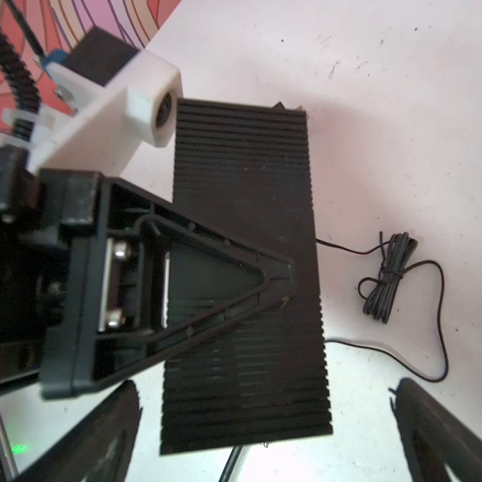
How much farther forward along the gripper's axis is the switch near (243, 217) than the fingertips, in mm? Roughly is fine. Approximately 50 millimetres.
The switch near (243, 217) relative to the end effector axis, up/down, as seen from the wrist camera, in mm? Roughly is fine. 41 millimetres up.
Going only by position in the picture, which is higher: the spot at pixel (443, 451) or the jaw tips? The jaw tips.
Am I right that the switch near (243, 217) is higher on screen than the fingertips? Yes.
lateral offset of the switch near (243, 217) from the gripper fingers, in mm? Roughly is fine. 8 millimetres to the left.
